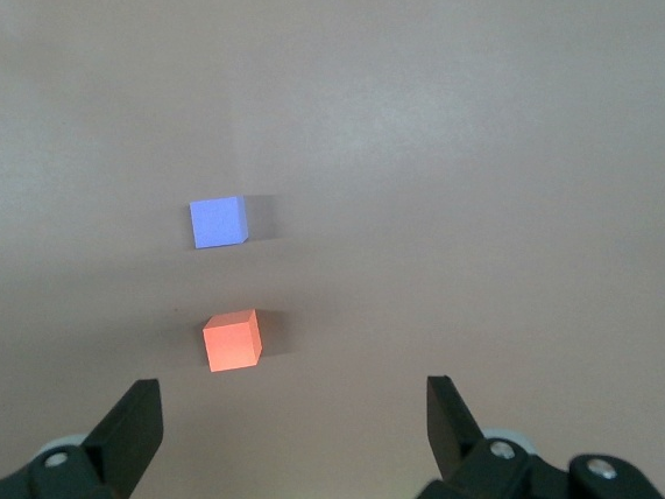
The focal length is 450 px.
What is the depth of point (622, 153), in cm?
62.7
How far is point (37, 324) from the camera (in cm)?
65.1
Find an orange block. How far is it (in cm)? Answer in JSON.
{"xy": [232, 332], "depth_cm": 59.4}
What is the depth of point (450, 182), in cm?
63.1
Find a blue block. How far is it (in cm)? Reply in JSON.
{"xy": [219, 219], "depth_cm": 57.3}
